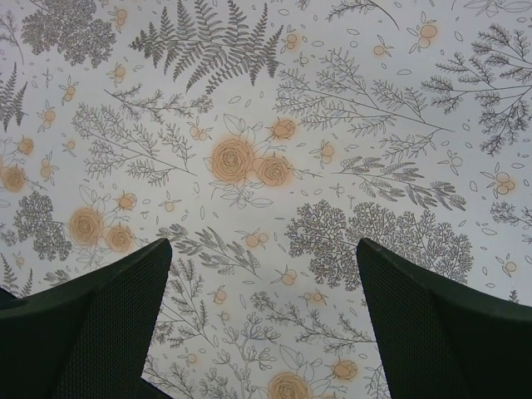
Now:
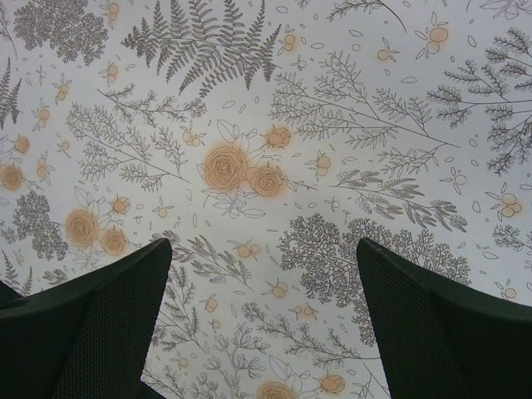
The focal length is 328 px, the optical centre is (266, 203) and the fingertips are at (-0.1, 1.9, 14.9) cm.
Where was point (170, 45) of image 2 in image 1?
[177, 46]
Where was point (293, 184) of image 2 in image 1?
[298, 173]
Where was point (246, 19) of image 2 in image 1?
[250, 21]
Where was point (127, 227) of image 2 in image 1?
[133, 223]
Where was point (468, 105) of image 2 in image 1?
[459, 93]
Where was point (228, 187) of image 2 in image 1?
[235, 178]
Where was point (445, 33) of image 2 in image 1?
[434, 30]
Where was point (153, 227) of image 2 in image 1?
[160, 221]
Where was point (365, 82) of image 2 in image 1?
[363, 75]
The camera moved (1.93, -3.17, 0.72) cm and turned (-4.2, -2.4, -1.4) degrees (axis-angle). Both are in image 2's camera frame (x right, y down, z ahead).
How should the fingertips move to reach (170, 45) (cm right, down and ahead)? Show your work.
In image 1: (177, 46)
Lens distortion: small
With the camera's turn undone = (177, 46) rotated by (4.2, 2.4, 1.4) degrees = (193, 15)
Shift in y = 15 − 45 = -30 px
Pixels from centre = 15 − 203 = -188 px
Depth = (focal length × move down − pixels from centre × move ahead) ÷ shift = (328 × (-3.17) − (-188) × 0.72) ÷ (-30) = (-1039.76 − (-135.36)) ÷ (-30) = -904.4 ÷ (-30) = 30.1 cm
Right of the camera ≈ -8.9 cm
Down from the camera ≈ -14.7 cm
Offset = (right, down, depth) − fingertips = (-8.9, -14.7, 30.1) − (-0.1, 1.9, 14.9) = (-8.8, -16.6, 15.2) cm
Between the fingers? no
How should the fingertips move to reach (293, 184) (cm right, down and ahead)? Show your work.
In image 1: (298, 173)
Lens distortion: small
With the camera's turn undone = (298, 173) rotated by (4.2, 2.4, 1.4) degrees = (313, 149)
Shift in y = 149 − 184 = -35 px
Pixels from centre = 149 − 203 = -54 px
Depth = (focal length × move down − pixels from centre × move ahead) ÷ shift = (328 × (-3.17) − (-54) × 0.72) ÷ (-35) = (-1039.76 − (-38.88)) ÷ (-35) = -1000.88 ÷ (-35) = 28.6 cm
Right of the camera = (x − centre x) × depth ÷ focal length = (293 − 266) × 28.6 ÷ 328 = 2.4 cm
Down from the camera = (y − centre y) × depth ÷ focal length = (184 − 203) × 28.6 ÷ 328 = -1.7 cm
Offset = (right, down, depth) − fingertips = (2.4, -1.7, 28.6) − (-0.1, 1.9, 14.9) = (2.5, -3.6, 13.7) cm
Between the fingers? no
